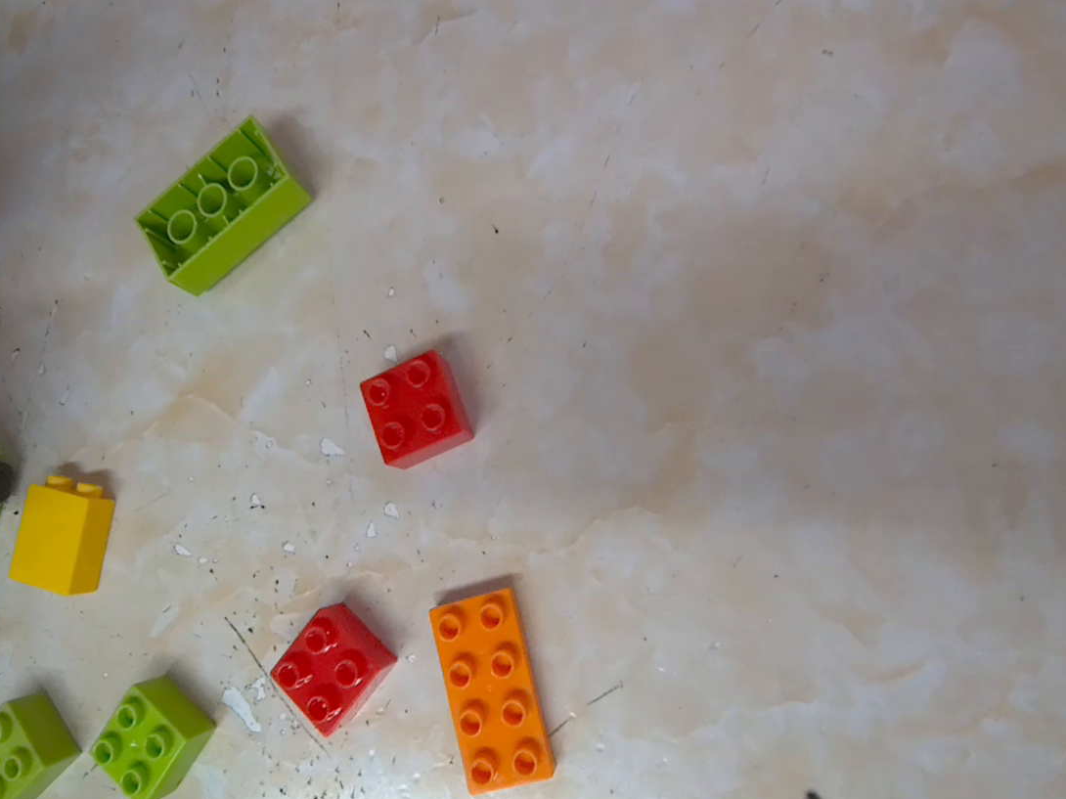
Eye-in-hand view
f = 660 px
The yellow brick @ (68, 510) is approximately 3.5 cm in width.
